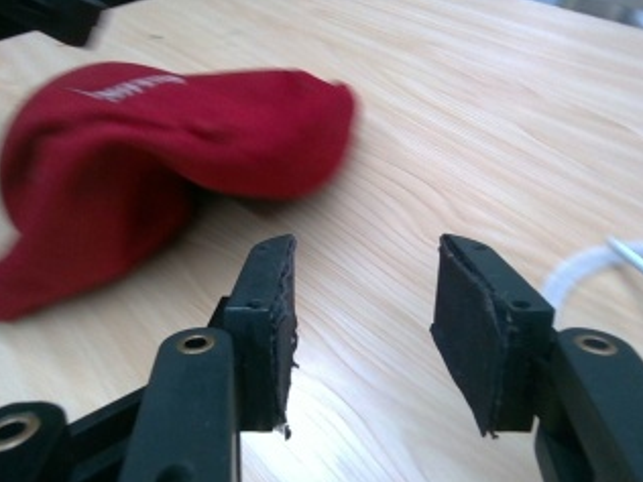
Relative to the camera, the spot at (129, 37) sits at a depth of 42.2 cm.
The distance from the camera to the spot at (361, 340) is 19.5 cm.
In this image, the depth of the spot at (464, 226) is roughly 24.0 cm.
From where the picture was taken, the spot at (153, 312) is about 20.8 cm away.
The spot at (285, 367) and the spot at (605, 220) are 23.0 cm apart.
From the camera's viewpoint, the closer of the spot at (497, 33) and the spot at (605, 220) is the spot at (605, 220).
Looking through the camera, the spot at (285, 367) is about 8.2 cm away.
